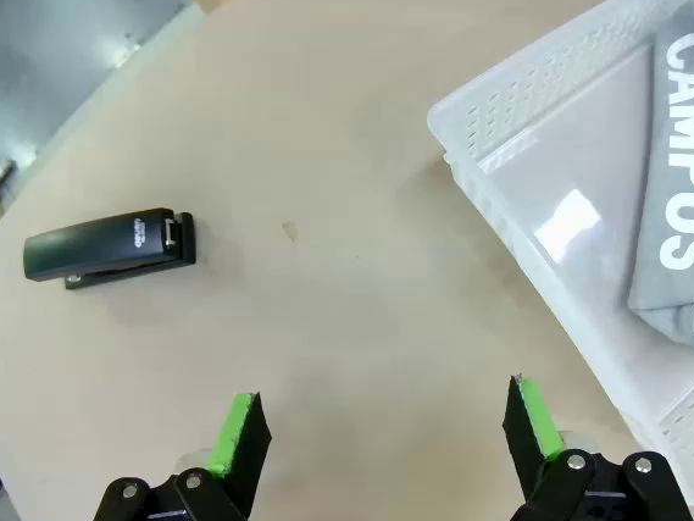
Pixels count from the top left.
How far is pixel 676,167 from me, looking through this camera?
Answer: Somewhere near 212 millimeters.
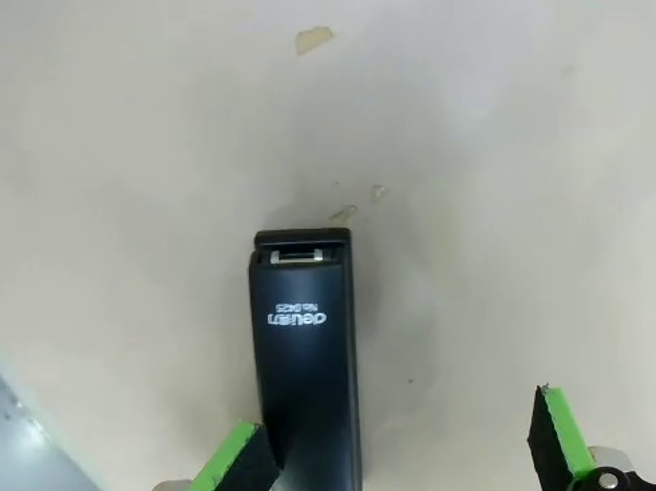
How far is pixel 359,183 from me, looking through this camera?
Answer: Somewhere near 162 millimeters.
